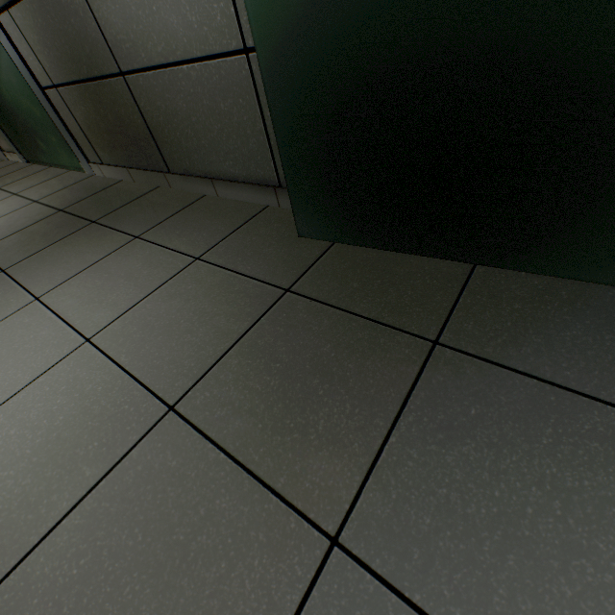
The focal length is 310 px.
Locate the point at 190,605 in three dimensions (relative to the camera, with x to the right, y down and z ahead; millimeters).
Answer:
(-196, 501, 516)

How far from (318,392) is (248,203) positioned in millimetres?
1206

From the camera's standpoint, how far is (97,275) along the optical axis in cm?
137

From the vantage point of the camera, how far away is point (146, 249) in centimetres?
146

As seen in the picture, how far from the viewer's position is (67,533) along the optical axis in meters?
0.63

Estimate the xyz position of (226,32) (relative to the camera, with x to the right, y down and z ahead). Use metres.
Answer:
(-0.29, -0.99, 1.11)

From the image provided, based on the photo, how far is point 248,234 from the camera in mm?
1385

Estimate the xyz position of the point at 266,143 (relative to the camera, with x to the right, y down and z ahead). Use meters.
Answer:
(-0.18, -0.71, 1.34)

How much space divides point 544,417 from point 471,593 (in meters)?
0.35

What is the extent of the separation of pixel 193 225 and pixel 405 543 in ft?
4.96

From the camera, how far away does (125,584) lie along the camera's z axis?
0.55 m

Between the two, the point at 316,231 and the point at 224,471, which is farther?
the point at 316,231

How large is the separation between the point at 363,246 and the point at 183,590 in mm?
1000

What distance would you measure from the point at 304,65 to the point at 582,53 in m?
0.59

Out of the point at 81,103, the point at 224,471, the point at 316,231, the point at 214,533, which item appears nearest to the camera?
the point at 214,533

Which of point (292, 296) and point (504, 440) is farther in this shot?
point (292, 296)

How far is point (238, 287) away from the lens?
3.67 feet

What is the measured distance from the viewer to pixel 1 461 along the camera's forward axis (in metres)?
0.78

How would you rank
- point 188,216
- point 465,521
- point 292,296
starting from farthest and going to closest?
point 188,216, point 292,296, point 465,521

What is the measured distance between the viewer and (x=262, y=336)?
924mm

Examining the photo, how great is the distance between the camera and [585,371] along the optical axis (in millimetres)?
677

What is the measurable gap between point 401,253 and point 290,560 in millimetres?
918

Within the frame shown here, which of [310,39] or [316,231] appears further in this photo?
[316,231]
